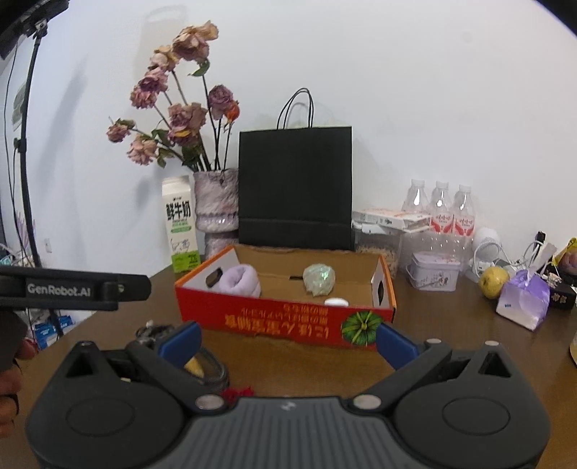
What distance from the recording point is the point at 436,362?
0.232 ft

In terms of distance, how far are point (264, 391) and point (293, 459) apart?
0.272 metres

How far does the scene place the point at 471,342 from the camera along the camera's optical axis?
334 mm

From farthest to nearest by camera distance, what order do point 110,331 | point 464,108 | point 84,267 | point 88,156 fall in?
1. point 84,267
2. point 88,156
3. point 464,108
4. point 110,331

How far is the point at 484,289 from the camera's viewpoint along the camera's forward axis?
1.475ft

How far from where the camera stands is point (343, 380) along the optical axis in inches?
11.66

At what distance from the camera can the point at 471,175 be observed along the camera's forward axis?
52.3 centimetres

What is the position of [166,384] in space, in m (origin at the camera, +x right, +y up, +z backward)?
(-0.033, -0.033, -0.061)

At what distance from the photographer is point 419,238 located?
0.567 metres

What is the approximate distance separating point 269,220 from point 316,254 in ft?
0.420

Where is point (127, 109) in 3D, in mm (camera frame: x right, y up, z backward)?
(-563, 524, -694)

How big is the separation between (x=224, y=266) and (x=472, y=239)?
0.582m

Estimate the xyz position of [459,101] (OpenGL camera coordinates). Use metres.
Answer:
(0.415, 0.386, -0.468)

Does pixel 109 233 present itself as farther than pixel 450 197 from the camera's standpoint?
Yes

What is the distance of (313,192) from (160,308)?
15.03 inches

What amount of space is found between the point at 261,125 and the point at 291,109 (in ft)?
0.289

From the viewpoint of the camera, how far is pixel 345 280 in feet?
1.822

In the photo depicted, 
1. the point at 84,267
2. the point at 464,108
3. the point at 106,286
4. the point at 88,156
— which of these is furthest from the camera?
the point at 84,267

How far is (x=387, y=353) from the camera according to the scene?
0.114 metres

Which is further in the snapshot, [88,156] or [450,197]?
[88,156]

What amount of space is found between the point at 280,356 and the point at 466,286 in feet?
1.503

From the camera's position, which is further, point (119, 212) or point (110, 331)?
point (119, 212)

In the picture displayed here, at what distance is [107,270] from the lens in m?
0.966
